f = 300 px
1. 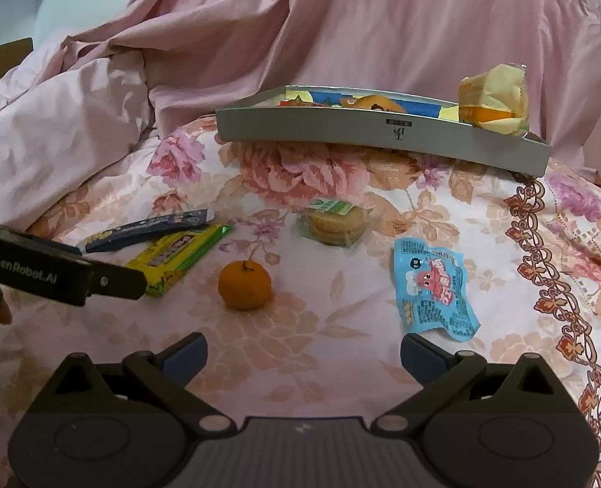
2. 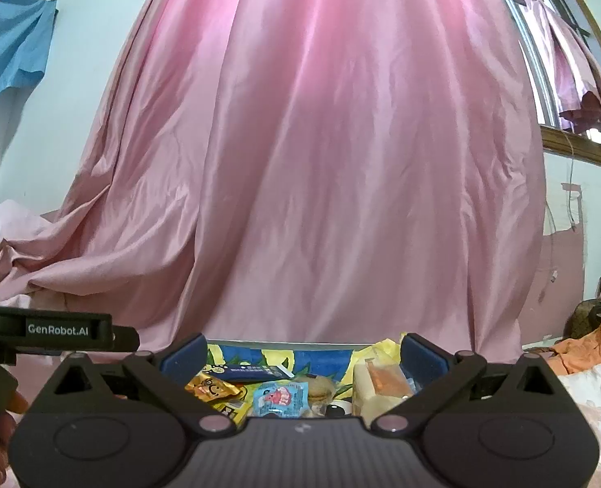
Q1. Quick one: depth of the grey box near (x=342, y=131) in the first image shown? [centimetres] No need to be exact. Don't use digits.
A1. twenty-six centimetres

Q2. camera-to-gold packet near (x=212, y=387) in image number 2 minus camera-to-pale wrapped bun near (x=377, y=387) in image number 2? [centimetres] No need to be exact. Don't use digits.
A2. ten centimetres

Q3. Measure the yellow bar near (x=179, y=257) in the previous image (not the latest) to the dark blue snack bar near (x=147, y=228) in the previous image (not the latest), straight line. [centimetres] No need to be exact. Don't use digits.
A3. six centimetres

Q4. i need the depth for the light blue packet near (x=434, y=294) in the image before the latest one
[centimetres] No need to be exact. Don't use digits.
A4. nineteen centimetres

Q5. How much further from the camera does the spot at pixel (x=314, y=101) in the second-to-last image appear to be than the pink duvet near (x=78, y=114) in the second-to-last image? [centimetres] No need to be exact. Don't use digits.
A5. nineteen centimetres

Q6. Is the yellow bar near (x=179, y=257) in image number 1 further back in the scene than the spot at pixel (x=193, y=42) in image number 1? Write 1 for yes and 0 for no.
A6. 0

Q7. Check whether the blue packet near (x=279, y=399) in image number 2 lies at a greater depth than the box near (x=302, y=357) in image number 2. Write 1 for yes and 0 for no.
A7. 0

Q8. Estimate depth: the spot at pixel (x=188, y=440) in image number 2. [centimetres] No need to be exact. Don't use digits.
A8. five centimetres

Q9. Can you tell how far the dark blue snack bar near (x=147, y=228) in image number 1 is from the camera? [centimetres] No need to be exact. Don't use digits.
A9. twenty-five centimetres

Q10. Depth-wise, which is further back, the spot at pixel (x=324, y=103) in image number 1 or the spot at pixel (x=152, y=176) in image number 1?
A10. the spot at pixel (x=324, y=103) in image number 1

